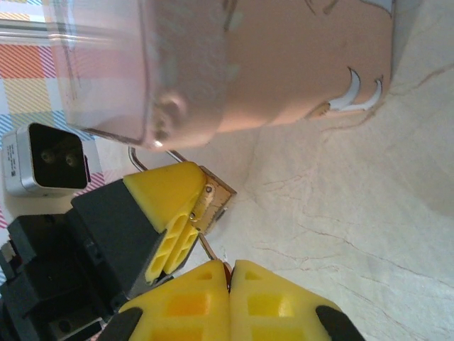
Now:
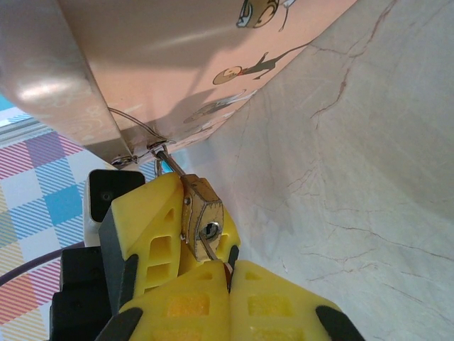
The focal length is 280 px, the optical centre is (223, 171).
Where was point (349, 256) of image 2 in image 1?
[310, 257]
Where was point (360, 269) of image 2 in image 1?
[317, 269]
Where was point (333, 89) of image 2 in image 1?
[359, 114]
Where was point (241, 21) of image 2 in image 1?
moved
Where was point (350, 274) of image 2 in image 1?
[305, 272]
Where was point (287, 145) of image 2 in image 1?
[282, 147]
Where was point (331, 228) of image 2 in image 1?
[301, 230]
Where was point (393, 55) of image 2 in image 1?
[432, 106]
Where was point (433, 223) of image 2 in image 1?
[409, 243]
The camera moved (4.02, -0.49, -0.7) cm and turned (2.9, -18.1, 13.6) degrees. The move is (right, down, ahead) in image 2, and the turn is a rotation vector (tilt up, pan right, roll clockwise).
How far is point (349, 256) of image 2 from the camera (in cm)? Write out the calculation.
In image 1: (310, 257)
Lens distortion: small
Without the rotation = (310, 257) rotated by (-2.9, 18.1, -13.6) degrees = (449, 251)
Parallax in x = 449 - 349 = 100 px
Pixels from centre = 449 - 223 = 226 px
Depth = (focal length × move right - pixels from centre × move ahead) / parallax = (280 × 4.02 - 226 × (-0.7)) / 100 = (1125.6 - (-158.2)) / 100 = 1283.8 / 100 = 12.8 cm
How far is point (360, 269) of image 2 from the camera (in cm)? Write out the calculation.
In image 1: (317, 269)
Lens distortion: small
Without the rotation = (317, 269) rotated by (-2.9, 18.1, -13.6) degrees = (463, 264)
Parallax in x = 463 - 360 = 103 px
Pixels from centre = 463 - 223 = 240 px
Depth = (focal length × move right - pixels from centre × move ahead) / parallax = (280 × 4.02 - 240 × (-0.7)) / 103 = (1125.6 - (-168)) / 103 = 1293.6 / 103 = 12.6 cm
